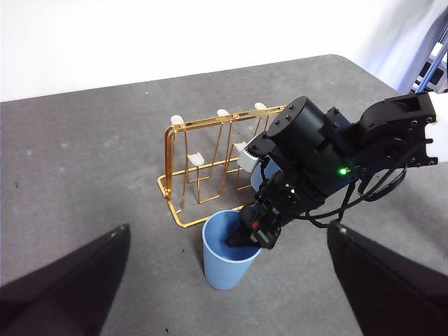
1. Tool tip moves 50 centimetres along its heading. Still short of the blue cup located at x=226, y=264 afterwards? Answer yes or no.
no
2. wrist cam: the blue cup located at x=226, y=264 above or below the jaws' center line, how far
Move 18.5 centimetres down.
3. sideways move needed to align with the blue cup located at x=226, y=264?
0.4 centimetres left, approximately.
